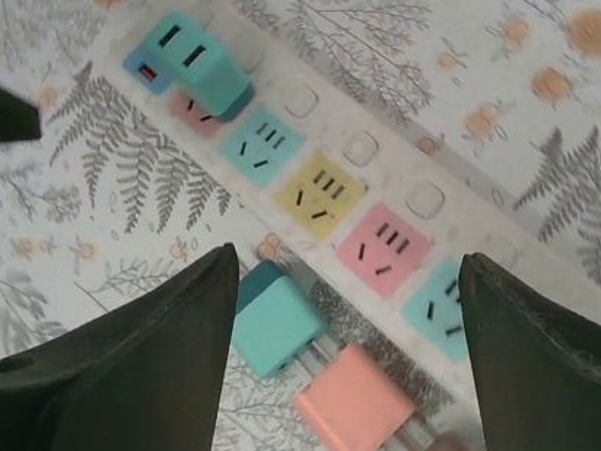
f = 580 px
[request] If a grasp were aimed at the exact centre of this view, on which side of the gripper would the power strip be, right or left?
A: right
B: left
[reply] A
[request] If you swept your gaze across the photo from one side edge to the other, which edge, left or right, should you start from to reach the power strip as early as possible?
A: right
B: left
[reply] A
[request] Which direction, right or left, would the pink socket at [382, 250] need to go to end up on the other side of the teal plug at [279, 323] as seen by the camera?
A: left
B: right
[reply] A
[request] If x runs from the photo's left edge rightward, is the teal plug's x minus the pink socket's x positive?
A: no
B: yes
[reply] A
